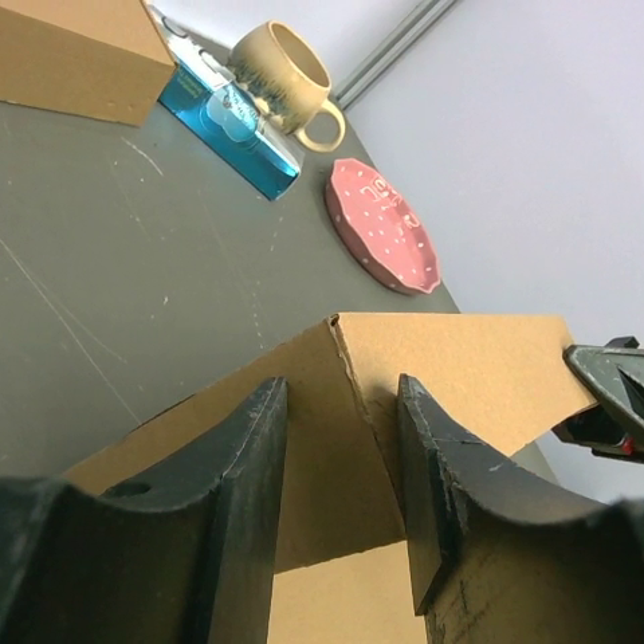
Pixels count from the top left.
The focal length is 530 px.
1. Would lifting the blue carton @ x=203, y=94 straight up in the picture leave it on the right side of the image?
no
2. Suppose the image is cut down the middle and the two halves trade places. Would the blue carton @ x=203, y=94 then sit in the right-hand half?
yes
